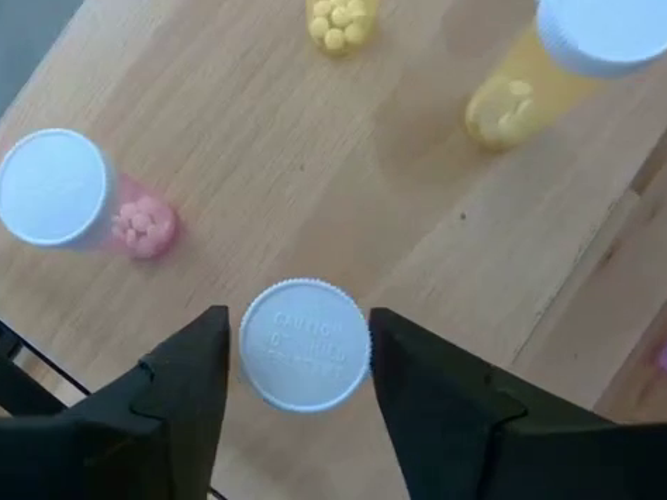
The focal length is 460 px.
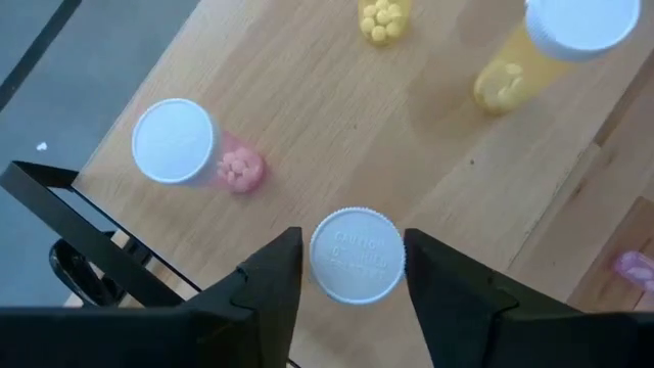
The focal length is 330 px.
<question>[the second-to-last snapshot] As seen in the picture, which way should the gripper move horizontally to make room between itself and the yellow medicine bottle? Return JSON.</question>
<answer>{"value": "left"}</answer>
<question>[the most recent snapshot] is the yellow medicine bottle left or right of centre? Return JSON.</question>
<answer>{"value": "right"}</answer>
